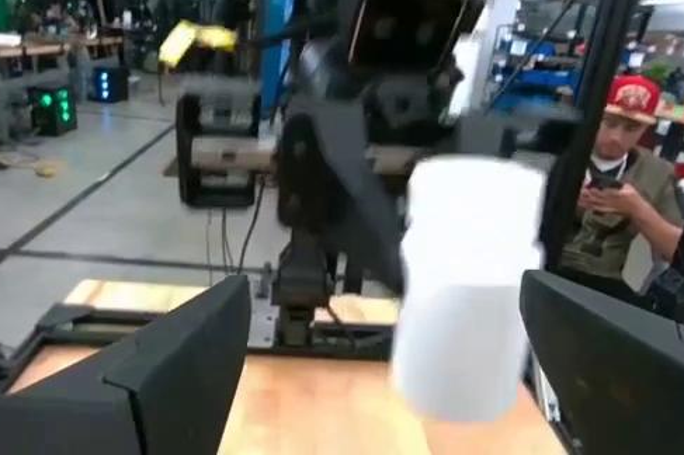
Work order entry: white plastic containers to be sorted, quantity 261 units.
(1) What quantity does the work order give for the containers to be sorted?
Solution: The work order gives a quantity of 261 units.
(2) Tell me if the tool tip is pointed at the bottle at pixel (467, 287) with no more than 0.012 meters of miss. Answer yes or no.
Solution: No
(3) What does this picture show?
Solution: A robot gripper's view of a white bottle above a wooden work surface, with black robotic equipment and a seated person in a workshop behind it.
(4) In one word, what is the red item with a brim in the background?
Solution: Cap
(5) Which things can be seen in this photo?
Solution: Gripper jaws, white bottle, robotic equipment, wooden table, person, computers
